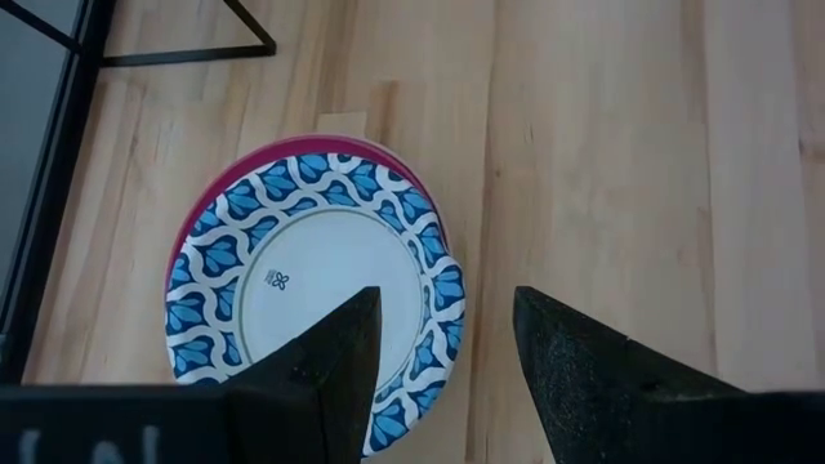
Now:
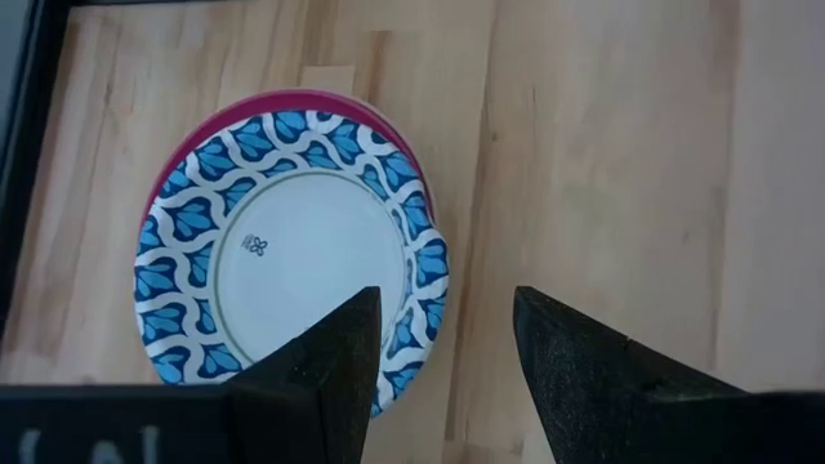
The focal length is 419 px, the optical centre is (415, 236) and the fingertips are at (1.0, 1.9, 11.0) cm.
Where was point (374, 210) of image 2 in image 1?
[390, 242]
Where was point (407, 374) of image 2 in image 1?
[431, 393]
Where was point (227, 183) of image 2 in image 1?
[252, 222]
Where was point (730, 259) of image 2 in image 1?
[721, 277]
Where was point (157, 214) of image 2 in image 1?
[189, 252]
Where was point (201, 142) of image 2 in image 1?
[230, 184]
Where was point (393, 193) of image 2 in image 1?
[410, 225]
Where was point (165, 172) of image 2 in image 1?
[195, 212]
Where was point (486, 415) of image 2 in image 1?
[506, 435]
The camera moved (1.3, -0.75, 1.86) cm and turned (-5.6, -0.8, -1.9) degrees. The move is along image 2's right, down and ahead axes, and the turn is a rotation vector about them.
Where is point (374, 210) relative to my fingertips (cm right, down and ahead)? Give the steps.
Same point in image 1: (390, 242)
Lens distortion: small
Without the rotation = (390, 242) rotated by (5.6, 0.8, 1.9) degrees = (396, 200)
Disparity in x = 396 − 374 = 22 px
Pixels from centre = 396 − 415 = -19 px
Depth = (focal length × move right − pixels from centre × move ahead) / disparity = (419 × 1.3 − (-19) × 1.86) / 22 = (544.7 − (-35.34)) / 22 = 580.04 / 22 = 26.4 cm
Right of the camera = (x − centre x) × depth / focal length = (374 − 415) × 26.4 / 419 = -2.6 cm
Down from the camera = (y − centre y) × depth / focal length = (210 − 236) × 26.4 / 419 = -1.6 cm
From the fingertips = (right, down, depth) − fingertips = (-2.6, -1.6, 26.4) − (1.0, 1.9, 11.0) = (-3.6, -3.5, 15.4) cm
Would closing now pinch that exact spot? no
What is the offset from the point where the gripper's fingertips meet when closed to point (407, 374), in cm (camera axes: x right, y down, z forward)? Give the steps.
Same point in image 1: (431, 393)
Lens distortion: small
Without the rotation = (431, 393) rotated by (5.6, 0.8, 1.9) degrees = (432, 348)
Disparity in y = 348 − 374 = -26 px
Pixels from centre = 348 − 236 = 112 px
Depth = (focal length × move down − pixels from centre × move ahead) / disparity = (419 × (-0.75) − 112 × 1.86) / (-26) = (-314.25 − 208.32) / (-26) = -522.57 / (-26) = 20.1 cm
Right of the camera = (x − centre x) × depth / focal length = (407 − 415) × 20.1 / 419 = -0.4 cm
Down from the camera = (y − centre y) × depth / focal length = (374 − 236) × 20.1 / 419 = 6.6 cm
From the fingertips = (right, down, depth) − fingertips = (-0.4, 6.6, 20.1) − (1.0, 1.9, 11.0) = (-1.4, 4.7, 9.1) cm
Would closing now pinch that exact spot? no
